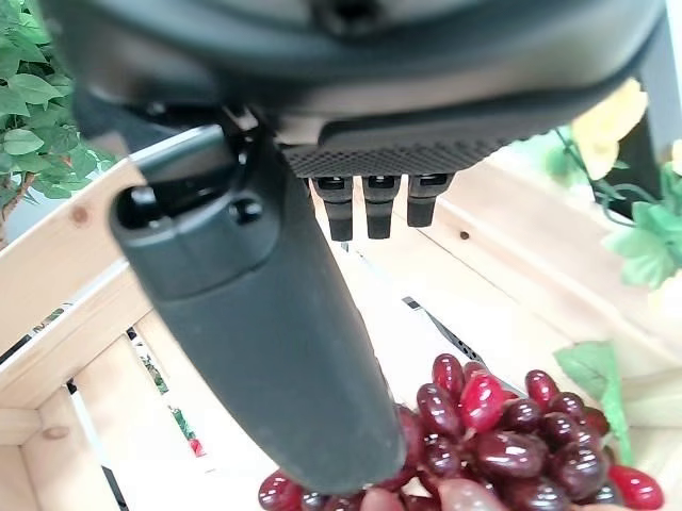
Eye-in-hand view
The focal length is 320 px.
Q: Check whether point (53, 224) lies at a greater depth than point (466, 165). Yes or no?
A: Yes.
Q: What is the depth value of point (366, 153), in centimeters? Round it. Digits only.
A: 7
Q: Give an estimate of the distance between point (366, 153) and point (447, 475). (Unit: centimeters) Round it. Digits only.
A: 15
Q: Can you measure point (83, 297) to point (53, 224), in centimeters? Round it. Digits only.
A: 6
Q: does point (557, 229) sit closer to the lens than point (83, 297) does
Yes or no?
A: Yes.
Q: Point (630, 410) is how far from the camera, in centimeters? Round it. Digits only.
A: 18
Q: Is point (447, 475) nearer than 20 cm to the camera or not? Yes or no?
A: Yes.
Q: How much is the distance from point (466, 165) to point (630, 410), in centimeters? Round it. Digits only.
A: 21
